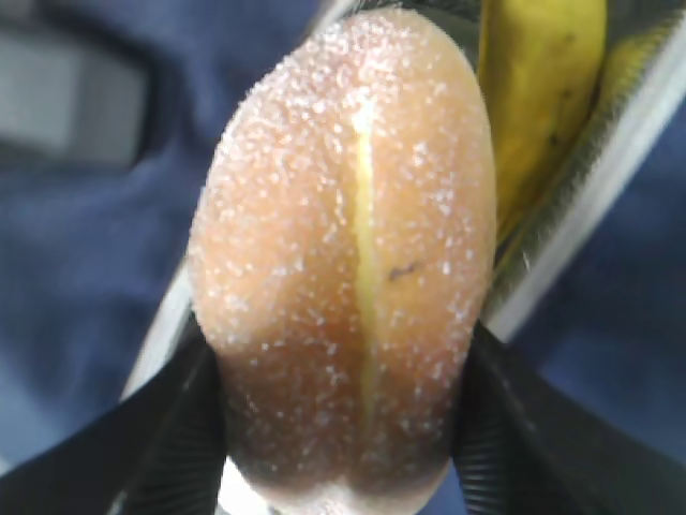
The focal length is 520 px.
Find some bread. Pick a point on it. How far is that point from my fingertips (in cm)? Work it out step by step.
Where the fingertips would meet: pixel (340, 347), depth ~ 12.1 cm
Bread: pixel (341, 246), depth ~ 8.0 cm
Forward = object depth - fingertip depth = 8.0 - 12.1 = -4.1 cm
Right of the fingertips ~ 0.1 cm
Down from the fingertips ~ -2.4 cm
Distance = sqrt(forward**2 + right**2 + down**2) = sqrt((-4.1)**2 + 0.1**2 + (-2.4)**2) = 4.8 cm
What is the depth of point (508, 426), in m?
0.078
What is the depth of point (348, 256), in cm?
8.0
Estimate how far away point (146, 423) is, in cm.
7.6
